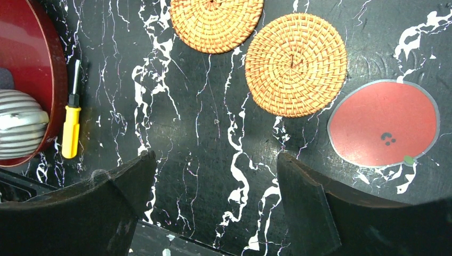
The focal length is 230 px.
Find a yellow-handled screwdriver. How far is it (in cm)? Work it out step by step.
Pixel: (71, 127)
Opposite edges: (68, 158), (77, 60)
Size in pixels = √((77 - 68)² + (158 - 60)²) = 98 px
Actual size ≈ 14.6 cm
Distance from the camera = focal length · actual size / size in pixels = 230 · 14.6 / 98 = 34.3 cm
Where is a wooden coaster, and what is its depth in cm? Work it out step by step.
Pixel: (296, 61)
Opposite edges: (296, 13), (296, 117)
Size in pixels = 117 - 13 = 104 px
Actual size ≈ 9.9 cm
Distance from the camera = focal length · actual size / size in pixels = 230 · 9.9 / 104 = 21.9 cm
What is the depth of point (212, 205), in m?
0.288
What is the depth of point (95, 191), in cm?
8.3
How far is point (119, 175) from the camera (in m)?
0.101
